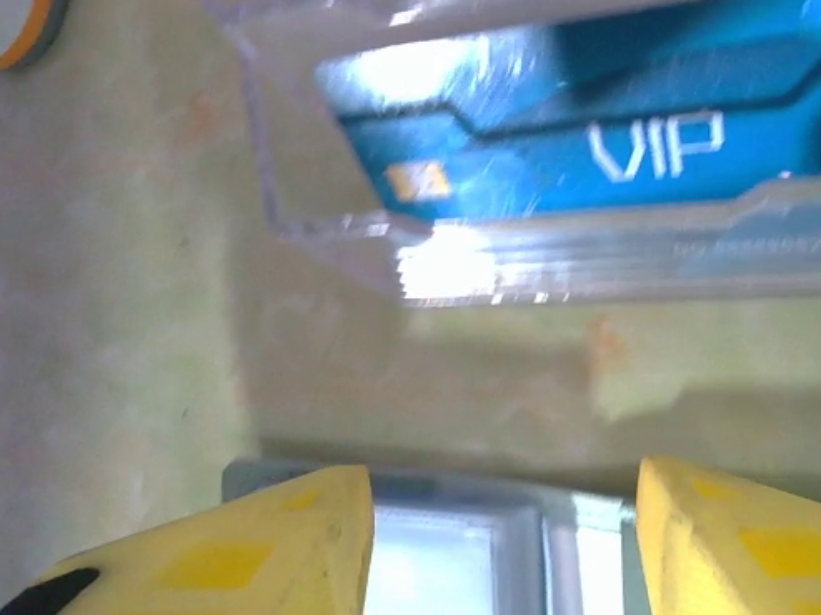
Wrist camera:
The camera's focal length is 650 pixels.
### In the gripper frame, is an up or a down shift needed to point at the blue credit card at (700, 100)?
up

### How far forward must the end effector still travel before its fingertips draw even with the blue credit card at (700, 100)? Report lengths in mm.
26

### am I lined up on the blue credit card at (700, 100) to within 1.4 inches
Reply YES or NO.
NO

